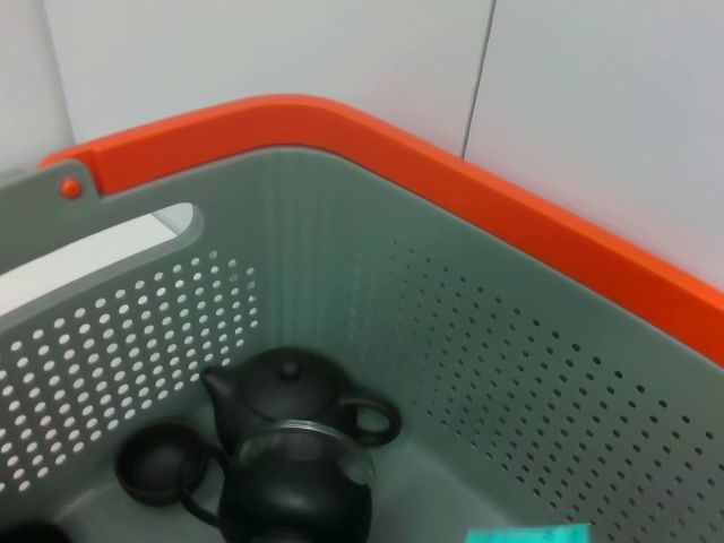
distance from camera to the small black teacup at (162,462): 38.7 cm.
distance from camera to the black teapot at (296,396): 37.9 cm.
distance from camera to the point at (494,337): 33.4 cm.
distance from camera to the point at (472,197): 30.7 cm.
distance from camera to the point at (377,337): 39.8 cm.
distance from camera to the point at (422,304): 35.8 cm.
